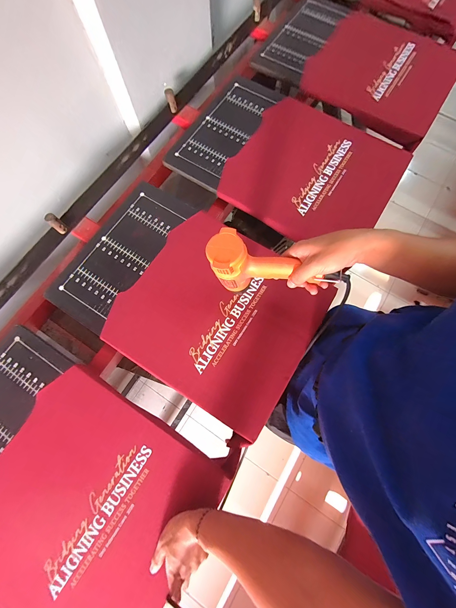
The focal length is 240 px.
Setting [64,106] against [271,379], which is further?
[64,106]

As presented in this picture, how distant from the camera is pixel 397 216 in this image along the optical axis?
65.92 inches

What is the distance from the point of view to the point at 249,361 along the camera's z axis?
0.56 m

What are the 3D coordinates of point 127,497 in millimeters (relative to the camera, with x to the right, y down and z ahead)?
(-199, 384, 484)

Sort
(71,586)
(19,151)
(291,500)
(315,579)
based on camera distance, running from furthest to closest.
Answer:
(291,500) > (19,151) > (71,586) > (315,579)

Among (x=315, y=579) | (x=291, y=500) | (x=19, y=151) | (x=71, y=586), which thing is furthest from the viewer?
(x=291, y=500)

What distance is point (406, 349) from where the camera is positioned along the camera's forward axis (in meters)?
0.30

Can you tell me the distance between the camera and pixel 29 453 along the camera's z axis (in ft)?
1.69

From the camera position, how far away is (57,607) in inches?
17.28

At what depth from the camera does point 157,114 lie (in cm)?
73.5

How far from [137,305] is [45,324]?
1.001ft

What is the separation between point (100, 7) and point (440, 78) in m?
1.13

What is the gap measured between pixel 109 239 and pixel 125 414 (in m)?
0.43

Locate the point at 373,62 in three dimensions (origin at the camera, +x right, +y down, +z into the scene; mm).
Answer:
(530, -881, 888)

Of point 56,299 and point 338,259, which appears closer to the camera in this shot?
point 338,259

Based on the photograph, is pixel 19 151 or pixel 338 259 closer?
pixel 338 259

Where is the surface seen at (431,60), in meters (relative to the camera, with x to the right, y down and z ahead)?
(0.702, -0.840, 0.842)

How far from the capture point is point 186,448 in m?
0.51

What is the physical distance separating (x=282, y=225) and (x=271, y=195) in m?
0.09

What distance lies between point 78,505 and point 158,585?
8.23 inches

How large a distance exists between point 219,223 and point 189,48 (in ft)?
1.94

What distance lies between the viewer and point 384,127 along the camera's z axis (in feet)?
2.54

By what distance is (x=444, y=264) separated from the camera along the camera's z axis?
1.148 ft
